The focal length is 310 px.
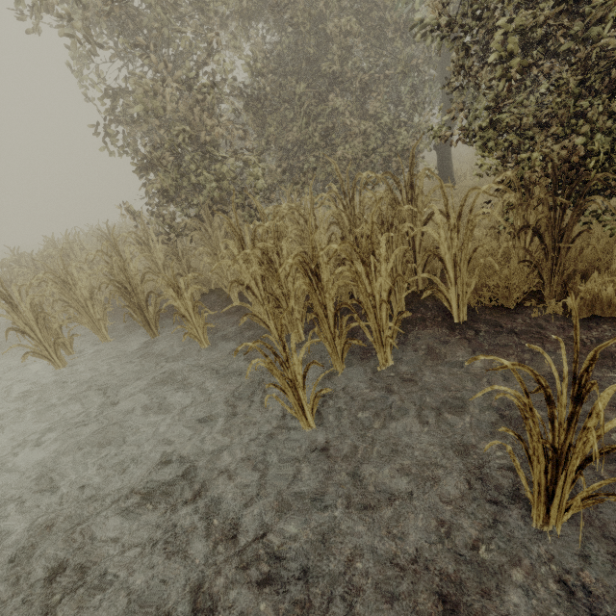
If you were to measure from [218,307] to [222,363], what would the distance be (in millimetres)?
2148

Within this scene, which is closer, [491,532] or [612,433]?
[491,532]

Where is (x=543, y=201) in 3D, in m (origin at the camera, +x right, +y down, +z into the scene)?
(2.47, -1.12, 3.23)

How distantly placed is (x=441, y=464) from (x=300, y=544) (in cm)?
111

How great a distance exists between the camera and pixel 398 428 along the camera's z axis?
259 cm

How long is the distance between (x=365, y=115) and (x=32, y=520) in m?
9.68

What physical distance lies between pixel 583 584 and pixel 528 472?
0.59m

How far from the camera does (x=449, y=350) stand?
3.29 meters

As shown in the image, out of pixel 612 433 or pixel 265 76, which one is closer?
pixel 612 433

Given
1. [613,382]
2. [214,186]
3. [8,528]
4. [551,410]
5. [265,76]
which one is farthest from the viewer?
[265,76]

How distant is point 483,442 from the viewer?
7.52 ft

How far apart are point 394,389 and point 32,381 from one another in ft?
19.8

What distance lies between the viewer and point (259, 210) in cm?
401

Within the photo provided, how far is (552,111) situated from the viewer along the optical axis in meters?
3.12

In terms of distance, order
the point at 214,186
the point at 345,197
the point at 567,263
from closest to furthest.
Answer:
the point at 567,263 < the point at 345,197 < the point at 214,186

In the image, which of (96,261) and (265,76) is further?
(96,261)

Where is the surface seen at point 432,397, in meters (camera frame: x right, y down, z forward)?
(1.13, 0.81, 2.79)

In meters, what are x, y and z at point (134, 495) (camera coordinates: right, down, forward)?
(-1.51, 1.63, 2.68)

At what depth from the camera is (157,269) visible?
629 cm

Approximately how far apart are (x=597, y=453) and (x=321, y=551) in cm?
162

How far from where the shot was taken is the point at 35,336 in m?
5.12

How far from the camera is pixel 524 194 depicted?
3.65 metres

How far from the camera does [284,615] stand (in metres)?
1.71
